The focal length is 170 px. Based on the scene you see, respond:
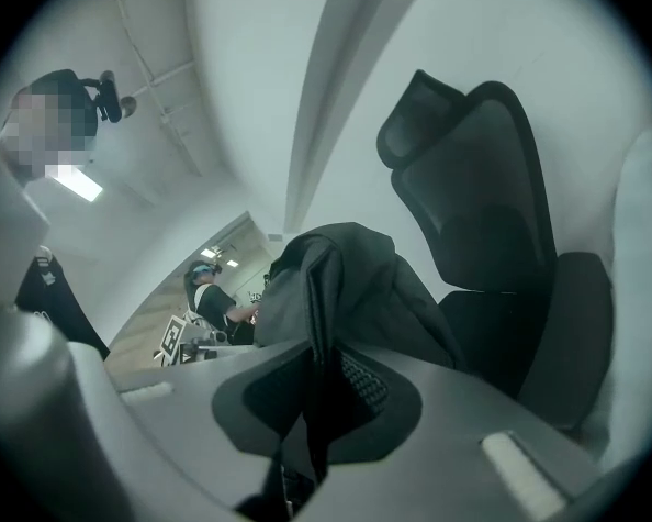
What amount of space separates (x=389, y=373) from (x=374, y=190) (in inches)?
35.10

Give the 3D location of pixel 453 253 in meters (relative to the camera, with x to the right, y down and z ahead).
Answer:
(0.478, -0.029, 0.532)

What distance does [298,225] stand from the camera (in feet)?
6.744

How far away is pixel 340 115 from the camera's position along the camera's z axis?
62.2cm

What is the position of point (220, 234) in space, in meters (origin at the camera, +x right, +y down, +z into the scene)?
(-1.496, -0.374, 2.095)

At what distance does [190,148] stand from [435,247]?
2.691 metres

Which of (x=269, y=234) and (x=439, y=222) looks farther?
(x=269, y=234)

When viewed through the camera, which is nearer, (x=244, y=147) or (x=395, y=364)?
(x=395, y=364)

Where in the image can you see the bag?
(356, 281)

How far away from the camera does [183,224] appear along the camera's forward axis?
1860 millimetres

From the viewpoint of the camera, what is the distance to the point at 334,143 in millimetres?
775

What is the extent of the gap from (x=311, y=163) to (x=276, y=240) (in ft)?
5.111

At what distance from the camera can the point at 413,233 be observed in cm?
81.5

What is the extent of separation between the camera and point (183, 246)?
1835 mm

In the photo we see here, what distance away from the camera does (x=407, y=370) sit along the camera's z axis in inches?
2.47

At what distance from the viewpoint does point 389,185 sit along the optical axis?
72.6cm

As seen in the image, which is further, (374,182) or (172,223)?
(172,223)

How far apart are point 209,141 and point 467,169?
2.644 m
